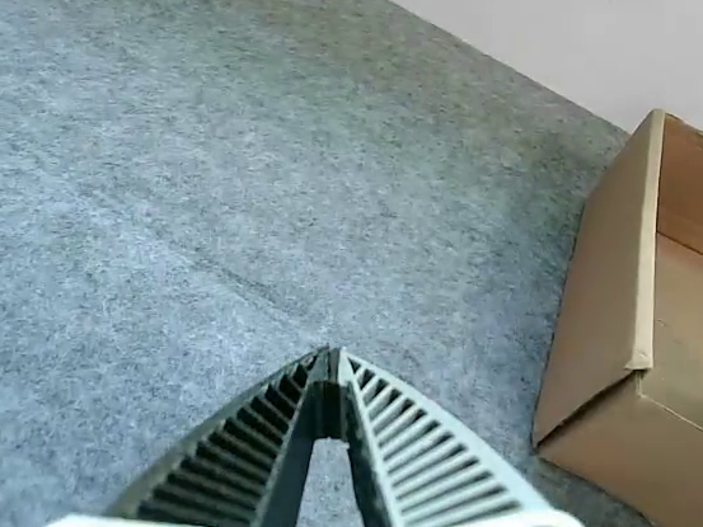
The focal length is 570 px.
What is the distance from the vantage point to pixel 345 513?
7.16 inches

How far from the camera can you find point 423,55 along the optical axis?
15.23 inches

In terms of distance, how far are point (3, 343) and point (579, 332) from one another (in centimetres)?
20.9

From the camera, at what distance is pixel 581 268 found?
0.878 ft

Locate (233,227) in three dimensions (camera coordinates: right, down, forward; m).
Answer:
(-0.051, -0.015, 0.250)

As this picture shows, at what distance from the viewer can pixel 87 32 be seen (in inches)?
12.16

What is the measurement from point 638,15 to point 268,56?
23.2 cm

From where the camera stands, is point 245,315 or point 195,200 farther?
point 195,200

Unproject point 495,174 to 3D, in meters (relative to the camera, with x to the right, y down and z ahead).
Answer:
(0.082, -0.050, 0.325)

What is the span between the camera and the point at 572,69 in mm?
397

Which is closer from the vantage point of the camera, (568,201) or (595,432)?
(595,432)

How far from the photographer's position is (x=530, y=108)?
380 mm

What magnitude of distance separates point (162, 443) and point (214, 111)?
177mm

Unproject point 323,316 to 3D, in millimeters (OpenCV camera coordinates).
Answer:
(-11, 22, 231)

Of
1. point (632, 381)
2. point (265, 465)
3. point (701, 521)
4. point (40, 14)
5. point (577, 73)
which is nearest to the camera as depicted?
point (265, 465)

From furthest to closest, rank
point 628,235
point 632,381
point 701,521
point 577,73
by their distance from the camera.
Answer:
point 577,73 > point 628,235 > point 701,521 > point 632,381

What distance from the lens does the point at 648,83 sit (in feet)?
1.248

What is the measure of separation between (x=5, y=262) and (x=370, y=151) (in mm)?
178

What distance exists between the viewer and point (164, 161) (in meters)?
0.264

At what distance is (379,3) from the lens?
417mm

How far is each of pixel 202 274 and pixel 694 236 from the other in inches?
10.61

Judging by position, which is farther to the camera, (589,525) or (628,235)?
(628,235)
